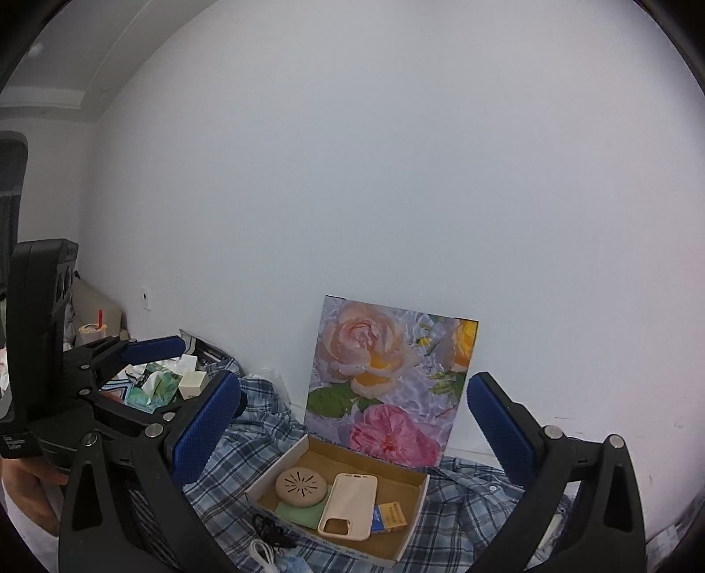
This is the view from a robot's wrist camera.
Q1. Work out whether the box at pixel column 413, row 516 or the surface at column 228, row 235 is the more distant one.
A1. The surface at column 228, row 235, I'd say.

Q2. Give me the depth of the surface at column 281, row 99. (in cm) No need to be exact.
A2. 53 centimeters from the camera.

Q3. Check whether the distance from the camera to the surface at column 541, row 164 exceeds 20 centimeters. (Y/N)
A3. Y

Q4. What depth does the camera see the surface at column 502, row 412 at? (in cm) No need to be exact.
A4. Roughly 7 centimeters from the viewpoint.

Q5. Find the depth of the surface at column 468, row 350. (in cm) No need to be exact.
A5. 41 centimeters, roughly.

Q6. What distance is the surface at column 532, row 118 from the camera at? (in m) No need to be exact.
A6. Maybe 0.32 meters.

